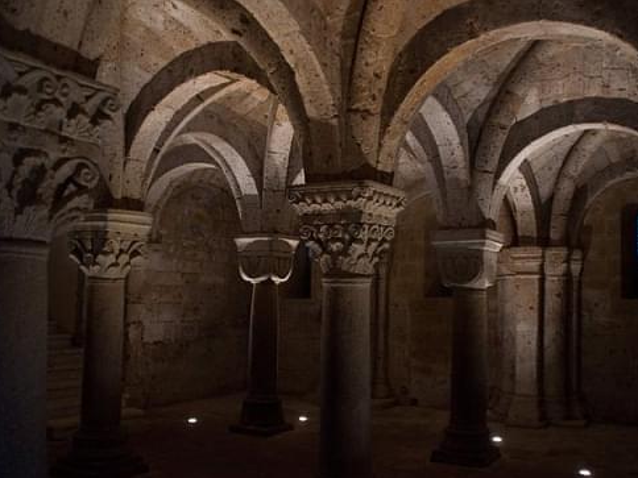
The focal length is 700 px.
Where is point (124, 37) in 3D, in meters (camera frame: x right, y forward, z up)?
(-1.78, 6.52, 1.85)

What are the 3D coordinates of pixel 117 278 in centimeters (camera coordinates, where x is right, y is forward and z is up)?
(-201, 716, -40)

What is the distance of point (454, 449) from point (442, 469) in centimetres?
31

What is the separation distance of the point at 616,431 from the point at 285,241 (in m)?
5.60

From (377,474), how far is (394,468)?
360 millimetres

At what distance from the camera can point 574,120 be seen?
781cm

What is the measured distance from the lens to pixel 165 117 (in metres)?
7.14

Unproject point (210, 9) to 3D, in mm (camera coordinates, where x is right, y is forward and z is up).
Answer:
(-827, 5394, 1749)

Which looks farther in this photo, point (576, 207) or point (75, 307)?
point (75, 307)

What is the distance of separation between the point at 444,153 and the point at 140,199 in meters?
3.27

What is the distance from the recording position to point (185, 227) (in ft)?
42.4

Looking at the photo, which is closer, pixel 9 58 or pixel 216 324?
pixel 9 58

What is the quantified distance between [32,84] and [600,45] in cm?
576

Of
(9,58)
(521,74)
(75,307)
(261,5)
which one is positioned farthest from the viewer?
(75,307)

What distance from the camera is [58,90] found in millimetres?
2990

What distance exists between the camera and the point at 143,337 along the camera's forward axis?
39.0 ft

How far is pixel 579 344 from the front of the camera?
36.7 feet

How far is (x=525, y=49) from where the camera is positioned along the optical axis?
6.78 metres

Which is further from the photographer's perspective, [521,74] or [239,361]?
[239,361]

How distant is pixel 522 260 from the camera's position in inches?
414

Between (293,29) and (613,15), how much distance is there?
2.17 metres

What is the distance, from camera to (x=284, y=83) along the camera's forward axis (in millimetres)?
5514

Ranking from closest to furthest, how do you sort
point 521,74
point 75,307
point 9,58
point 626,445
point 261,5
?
point 9,58 < point 261,5 < point 521,74 < point 626,445 < point 75,307
